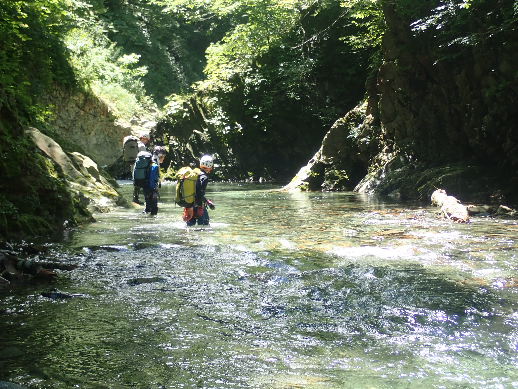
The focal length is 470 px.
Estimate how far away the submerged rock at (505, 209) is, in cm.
1041.4
